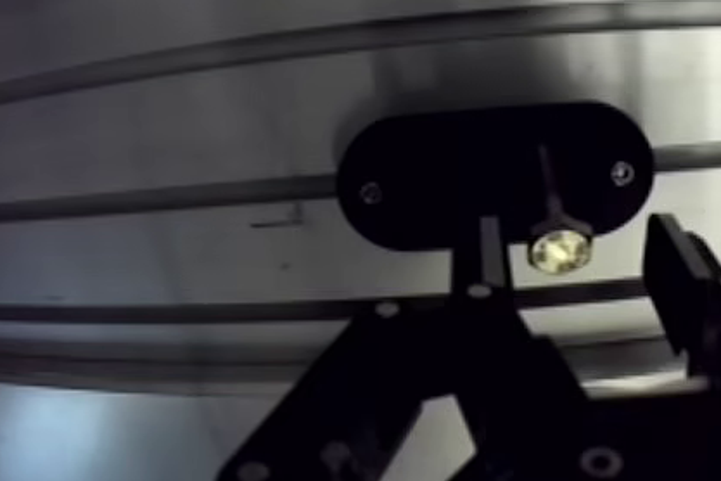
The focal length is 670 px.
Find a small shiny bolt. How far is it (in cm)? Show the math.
Position in the image: (561, 250)
Endpoints: (529, 251), (590, 251)
Span in the image = 590 - 529 = 61 px
Actual span ≈ 1.7 cm
Depth = focal length × actual span / span in the image = 670 × 1.7 / 61 = 18.7 cm
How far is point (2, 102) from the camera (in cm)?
21.6
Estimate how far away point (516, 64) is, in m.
0.21
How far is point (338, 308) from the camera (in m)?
0.25
